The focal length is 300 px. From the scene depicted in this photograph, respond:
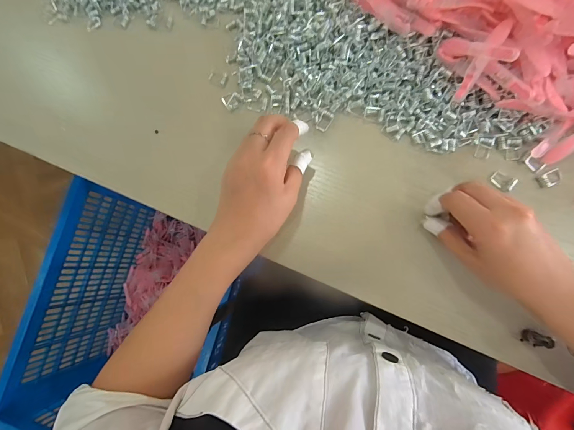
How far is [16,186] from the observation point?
1.151 meters

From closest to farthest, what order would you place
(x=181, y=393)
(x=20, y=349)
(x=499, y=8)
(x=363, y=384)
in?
(x=363, y=384)
(x=181, y=393)
(x=499, y=8)
(x=20, y=349)

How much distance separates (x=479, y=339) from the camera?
0.995 ft

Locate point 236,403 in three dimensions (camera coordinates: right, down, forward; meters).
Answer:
(-0.036, 0.133, 0.207)

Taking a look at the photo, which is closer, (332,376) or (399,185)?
(332,376)

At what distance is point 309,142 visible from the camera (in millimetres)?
355

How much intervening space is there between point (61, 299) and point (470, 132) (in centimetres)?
96.0

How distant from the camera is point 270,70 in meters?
0.371

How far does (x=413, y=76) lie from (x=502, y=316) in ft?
0.872

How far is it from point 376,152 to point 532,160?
0.158 metres

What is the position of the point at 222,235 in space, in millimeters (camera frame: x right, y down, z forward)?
(-61, 20, 282)

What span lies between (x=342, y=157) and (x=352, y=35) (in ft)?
0.421

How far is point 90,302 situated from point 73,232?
261mm

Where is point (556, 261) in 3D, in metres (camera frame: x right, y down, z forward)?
(0.214, 0.038, 0.244)

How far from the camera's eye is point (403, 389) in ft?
0.741

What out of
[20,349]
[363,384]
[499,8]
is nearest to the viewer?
[363,384]

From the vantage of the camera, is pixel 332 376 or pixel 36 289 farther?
pixel 36 289

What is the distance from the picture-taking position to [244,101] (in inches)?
14.40

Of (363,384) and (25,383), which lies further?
(25,383)

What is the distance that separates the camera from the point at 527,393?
0.555 meters

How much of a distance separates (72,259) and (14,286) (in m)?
0.593

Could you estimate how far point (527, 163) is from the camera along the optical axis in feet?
1.076

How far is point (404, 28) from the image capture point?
0.324m
